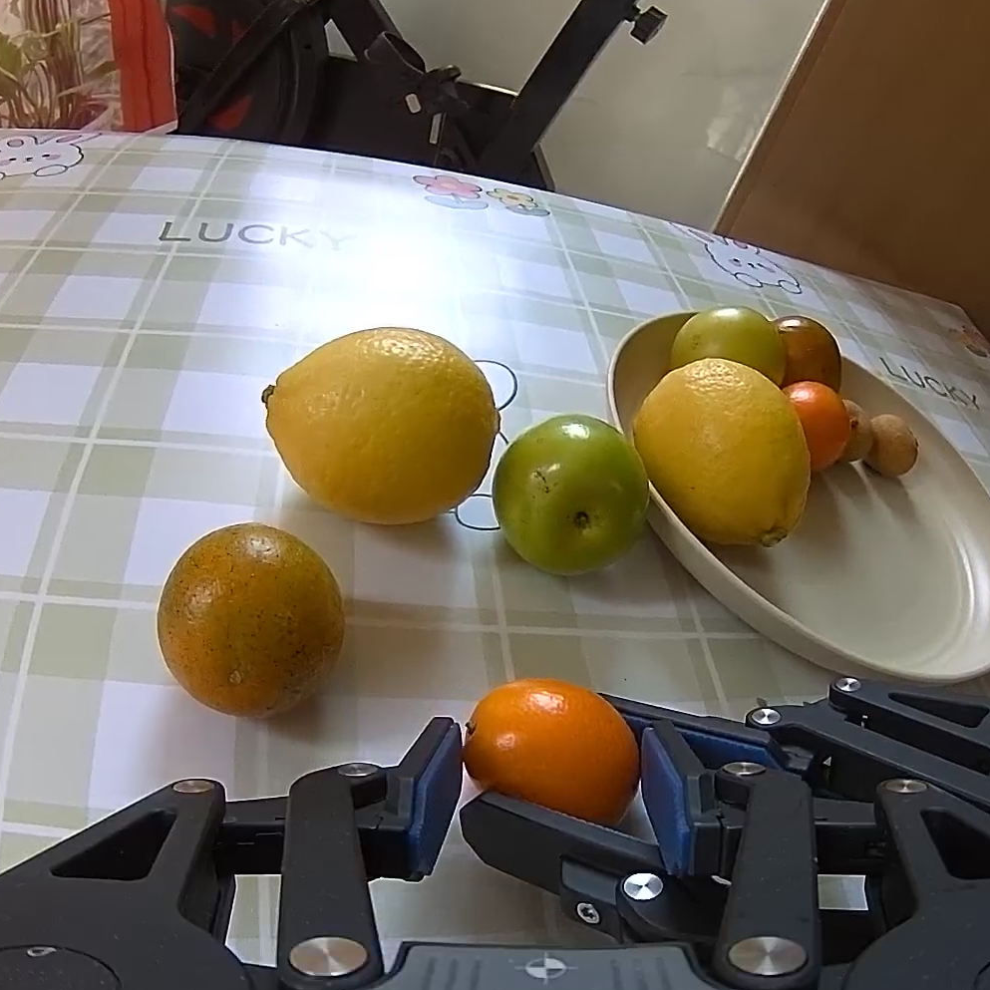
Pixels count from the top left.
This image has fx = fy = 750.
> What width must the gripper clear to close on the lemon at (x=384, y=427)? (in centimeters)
Best guess: 5.7 centimeters.
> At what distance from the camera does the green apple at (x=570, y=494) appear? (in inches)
It's 7.7 inches away.
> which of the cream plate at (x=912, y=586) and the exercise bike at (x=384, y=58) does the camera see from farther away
The farther one is the exercise bike.
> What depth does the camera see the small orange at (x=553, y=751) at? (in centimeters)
I'd say 13.9 centimeters.
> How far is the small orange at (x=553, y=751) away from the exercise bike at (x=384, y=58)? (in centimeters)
That's roughly 84.5 centimeters.
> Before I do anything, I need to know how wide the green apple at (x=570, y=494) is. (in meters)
That'd be about 0.043 meters.
